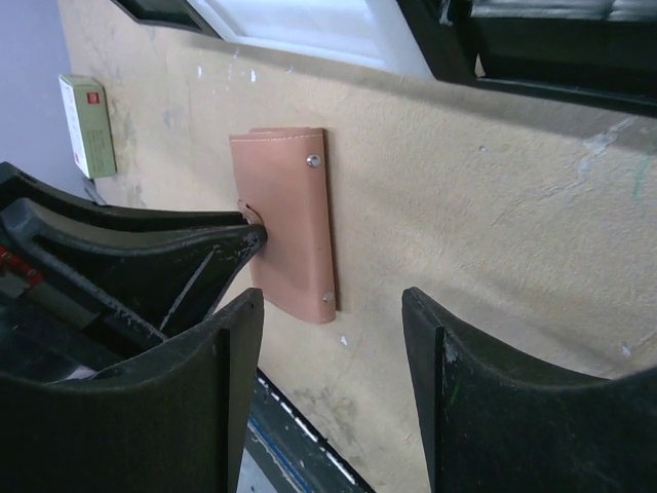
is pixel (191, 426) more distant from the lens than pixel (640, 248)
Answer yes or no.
No
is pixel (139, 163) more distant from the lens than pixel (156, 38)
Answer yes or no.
Yes
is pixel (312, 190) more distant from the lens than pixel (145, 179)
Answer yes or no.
No
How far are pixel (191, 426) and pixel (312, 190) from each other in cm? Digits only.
14.4
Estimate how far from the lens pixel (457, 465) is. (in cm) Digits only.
8.4
